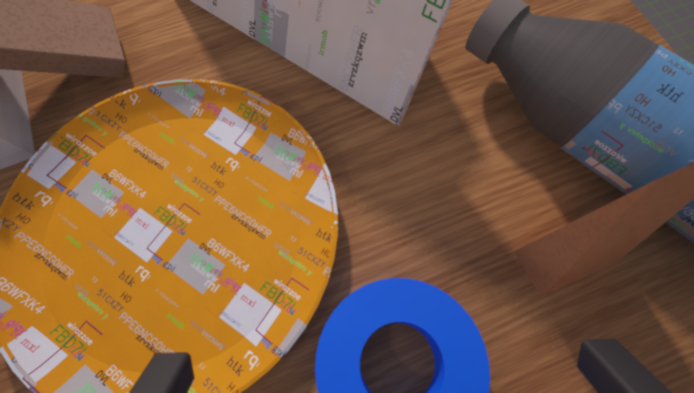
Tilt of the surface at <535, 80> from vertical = 21°
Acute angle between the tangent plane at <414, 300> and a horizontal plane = 0°
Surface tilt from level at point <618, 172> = 88°
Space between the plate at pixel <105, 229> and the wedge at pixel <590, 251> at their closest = 8.1 centimetres
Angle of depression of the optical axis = 71°
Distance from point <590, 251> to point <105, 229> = 20.6 centimetres
